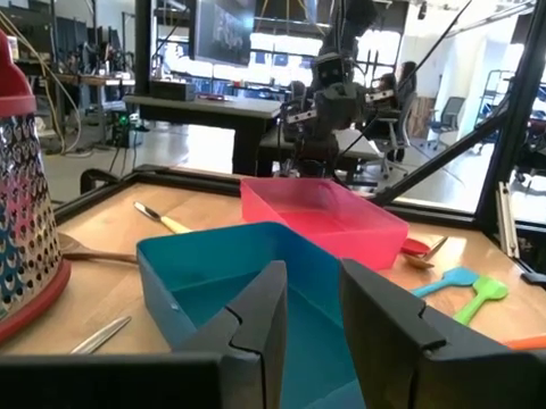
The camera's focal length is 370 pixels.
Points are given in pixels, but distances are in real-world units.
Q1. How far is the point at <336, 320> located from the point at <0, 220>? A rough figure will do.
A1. 13 in

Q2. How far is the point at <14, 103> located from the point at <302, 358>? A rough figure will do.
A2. 13 in

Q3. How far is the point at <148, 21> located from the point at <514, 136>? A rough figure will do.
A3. 39 in

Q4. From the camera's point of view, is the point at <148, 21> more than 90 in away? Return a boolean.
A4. false

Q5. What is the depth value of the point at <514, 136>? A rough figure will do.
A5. 27 in

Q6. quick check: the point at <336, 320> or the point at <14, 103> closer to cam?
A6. the point at <14, 103>

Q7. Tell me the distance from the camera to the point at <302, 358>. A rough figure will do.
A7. 13 in

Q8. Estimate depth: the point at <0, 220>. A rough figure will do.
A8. 12 in

